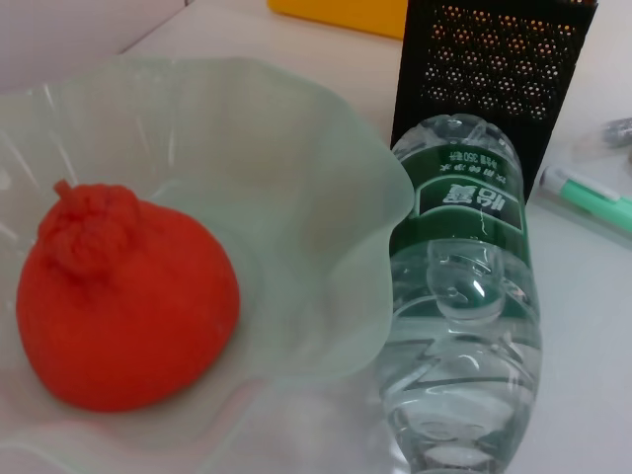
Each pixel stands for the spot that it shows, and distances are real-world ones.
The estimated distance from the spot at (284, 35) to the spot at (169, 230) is 25.6 cm.
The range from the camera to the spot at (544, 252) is 28.8 cm.
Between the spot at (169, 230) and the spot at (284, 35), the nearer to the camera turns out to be the spot at (169, 230).
